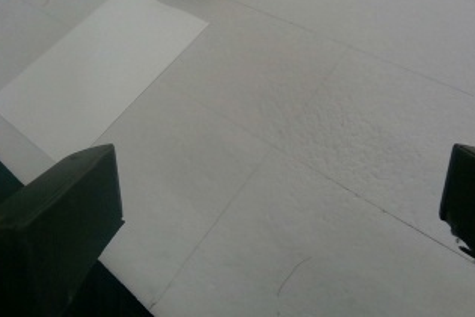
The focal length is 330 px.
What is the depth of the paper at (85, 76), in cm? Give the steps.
Real size ≈ 14.6 cm
Edge pixels: (26, 136), (159, 3)
Size in pixels = √((159 - 26)² + (136 - 3)²) = 188 px
Distance from the camera = focal length × real size / size in pixels = 330 × 14.6 / 188 = 25.6 cm
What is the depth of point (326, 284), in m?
0.155
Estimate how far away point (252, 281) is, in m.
0.161
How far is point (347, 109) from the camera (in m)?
0.201
